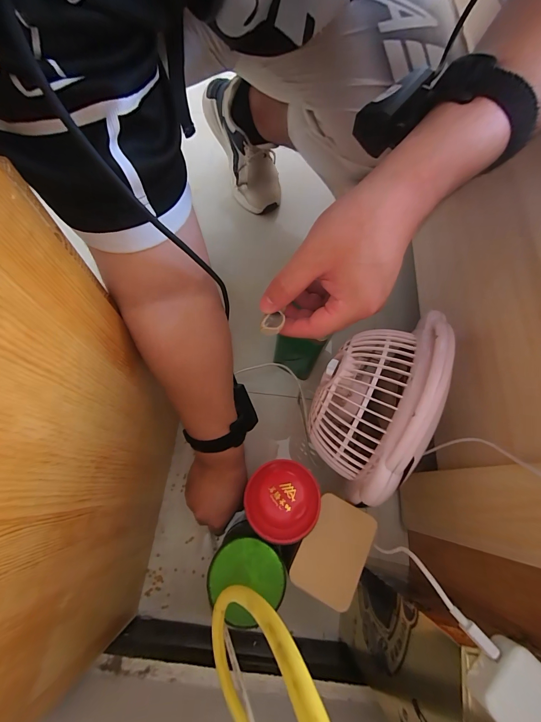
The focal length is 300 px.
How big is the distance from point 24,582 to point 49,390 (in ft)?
0.42

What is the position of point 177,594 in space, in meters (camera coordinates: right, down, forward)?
(-0.136, 0.343, 0.448)

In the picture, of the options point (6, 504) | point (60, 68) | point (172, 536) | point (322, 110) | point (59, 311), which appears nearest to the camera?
point (60, 68)

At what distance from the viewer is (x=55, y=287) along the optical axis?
0.665 ft

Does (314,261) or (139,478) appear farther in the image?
(139,478)

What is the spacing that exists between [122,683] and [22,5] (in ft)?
1.77

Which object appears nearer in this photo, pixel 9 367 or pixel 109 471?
pixel 9 367

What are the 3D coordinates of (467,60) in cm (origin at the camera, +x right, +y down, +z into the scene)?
(12.9, -19.6, 19.9)

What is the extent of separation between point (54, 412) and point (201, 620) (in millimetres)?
402

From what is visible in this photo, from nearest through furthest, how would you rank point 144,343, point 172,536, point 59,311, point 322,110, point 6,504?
point 6,504
point 59,311
point 144,343
point 322,110
point 172,536

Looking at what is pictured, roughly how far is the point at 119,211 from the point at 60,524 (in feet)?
0.78

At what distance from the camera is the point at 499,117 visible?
0.630 ft

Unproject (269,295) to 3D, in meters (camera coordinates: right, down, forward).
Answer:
(-0.001, -0.052, 0.242)

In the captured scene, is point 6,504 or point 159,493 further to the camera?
point 159,493

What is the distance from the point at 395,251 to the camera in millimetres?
214

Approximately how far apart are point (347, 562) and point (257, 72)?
0.69 meters

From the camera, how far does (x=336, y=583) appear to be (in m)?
0.34

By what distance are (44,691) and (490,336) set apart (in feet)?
1.74

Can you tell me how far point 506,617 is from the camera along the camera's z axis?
11.05 inches

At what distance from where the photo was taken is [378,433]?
32.7 centimetres

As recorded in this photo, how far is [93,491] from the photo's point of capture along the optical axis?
10.96 inches

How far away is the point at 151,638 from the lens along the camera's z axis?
1.329ft

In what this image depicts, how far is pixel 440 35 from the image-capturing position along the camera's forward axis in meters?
0.36
